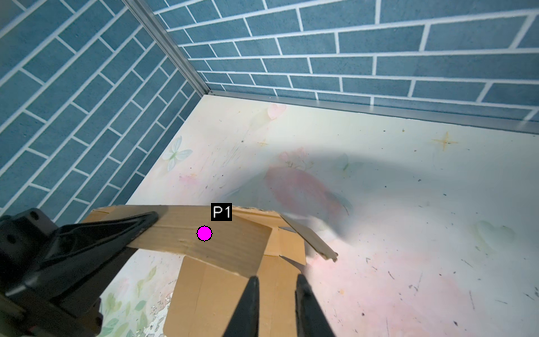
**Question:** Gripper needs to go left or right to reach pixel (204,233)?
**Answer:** It's left for pixel (204,233).

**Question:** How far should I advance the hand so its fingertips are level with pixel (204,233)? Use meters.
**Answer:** Roughly 0.058 m ahead of the tips.

